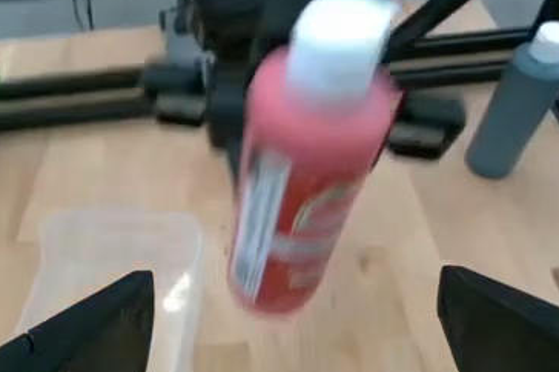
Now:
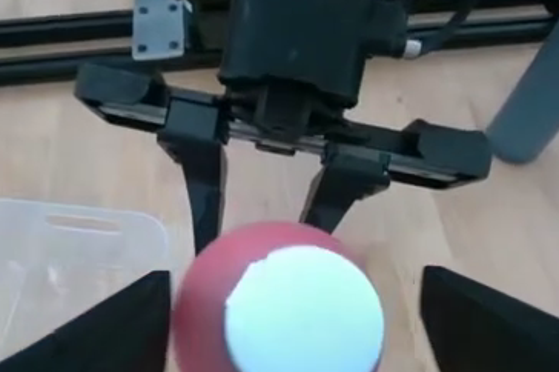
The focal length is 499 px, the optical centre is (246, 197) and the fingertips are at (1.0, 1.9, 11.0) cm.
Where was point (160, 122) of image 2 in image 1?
[200, 114]
